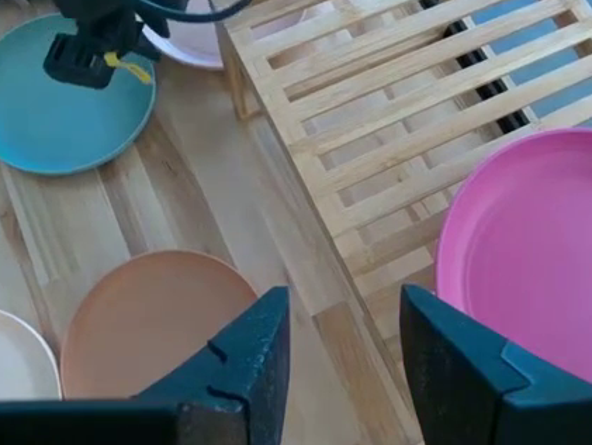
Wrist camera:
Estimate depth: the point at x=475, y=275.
0.268 meters

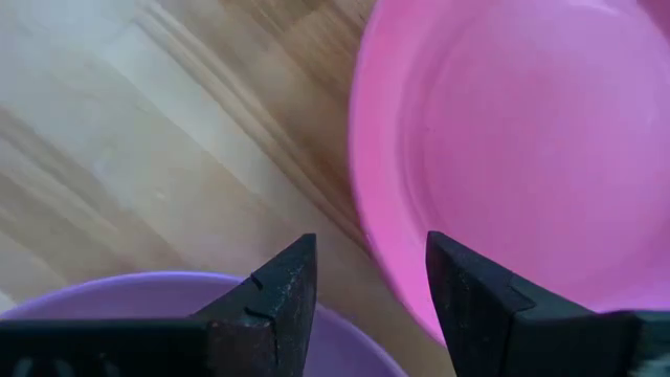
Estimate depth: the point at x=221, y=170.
0.132 meters

